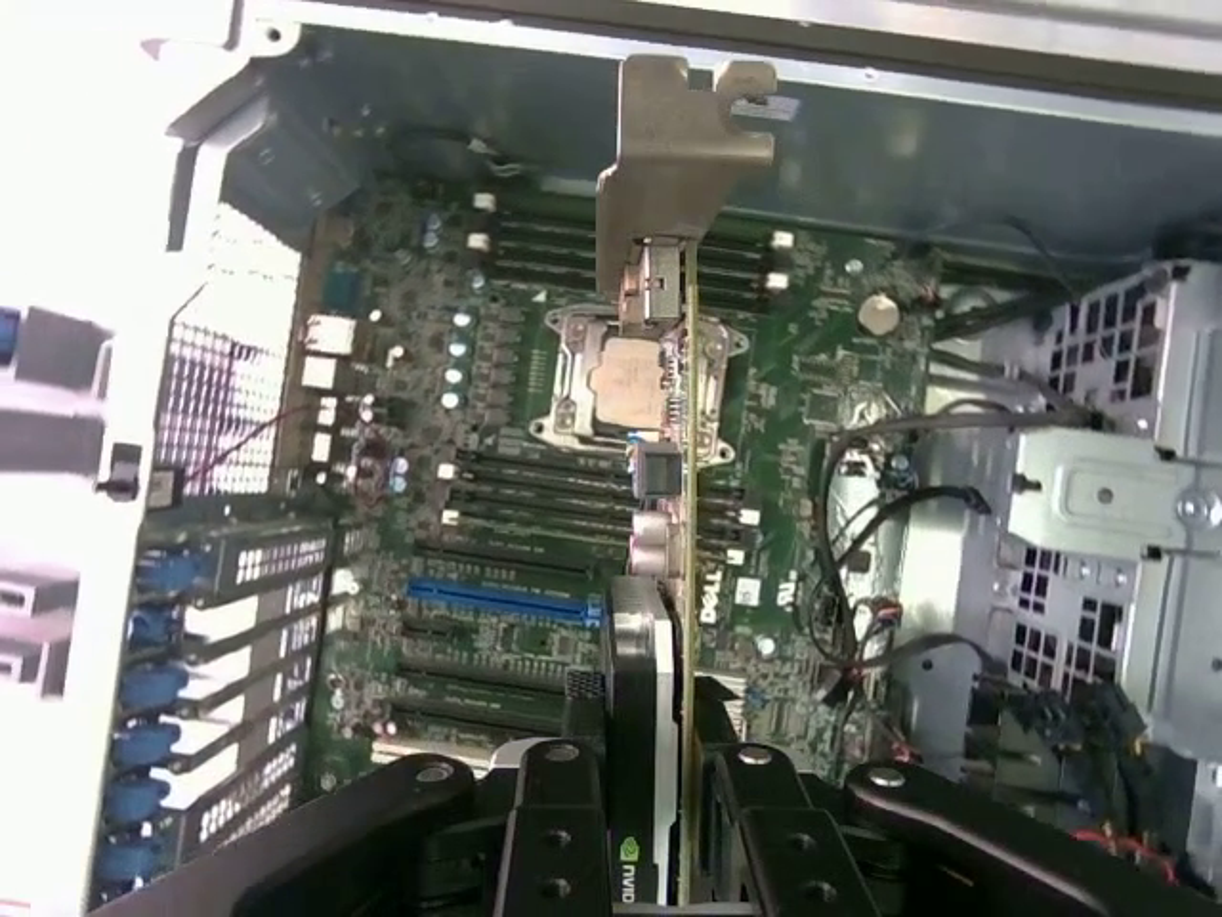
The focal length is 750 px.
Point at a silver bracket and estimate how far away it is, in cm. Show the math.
Position in the image: (680, 161)
Edges: (676, 320), (690, 88)
Size in the image = √((690 − 676)² + (320 − 88)²) = 232 px
True size ≈ 3.7 cm
Distance = focal length × true size / size in the image = 750 × 3.7 / 232 = 12.0 cm
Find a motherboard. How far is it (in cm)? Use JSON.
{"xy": [482, 467], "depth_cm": 37.8}
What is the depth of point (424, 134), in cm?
33.0
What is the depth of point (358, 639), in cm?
38.3
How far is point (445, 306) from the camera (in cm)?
38.3
